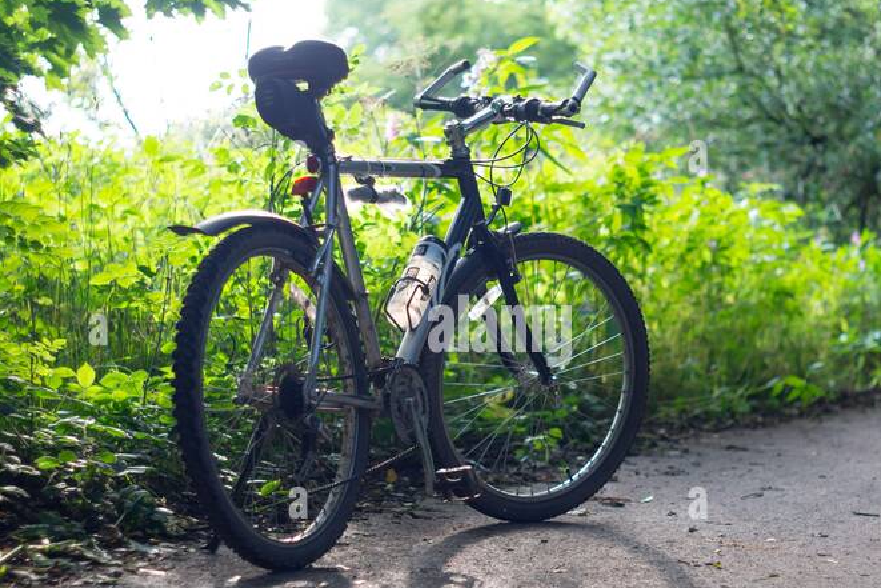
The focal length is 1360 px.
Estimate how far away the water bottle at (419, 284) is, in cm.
526.6
